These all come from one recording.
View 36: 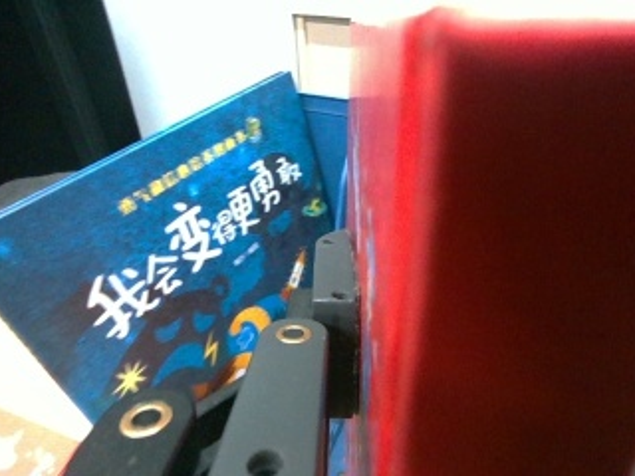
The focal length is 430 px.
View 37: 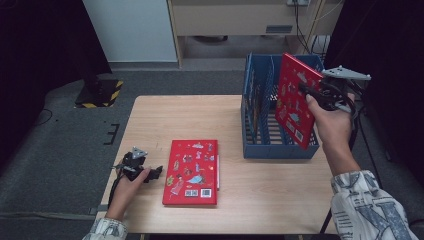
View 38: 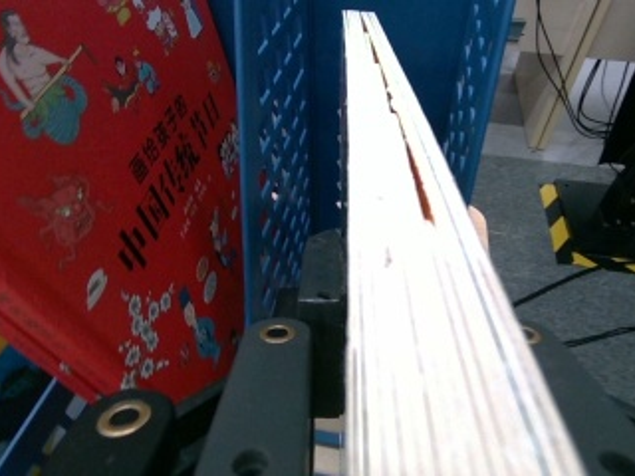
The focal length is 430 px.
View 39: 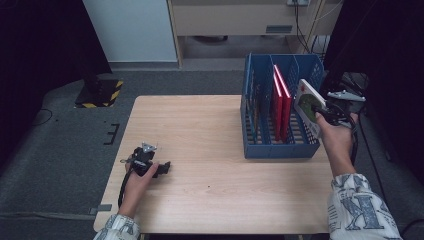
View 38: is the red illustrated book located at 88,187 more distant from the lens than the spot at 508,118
no

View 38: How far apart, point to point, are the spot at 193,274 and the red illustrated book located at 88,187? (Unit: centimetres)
7.0

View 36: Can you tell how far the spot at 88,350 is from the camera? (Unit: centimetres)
20.3

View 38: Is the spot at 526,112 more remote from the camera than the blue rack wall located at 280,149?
yes

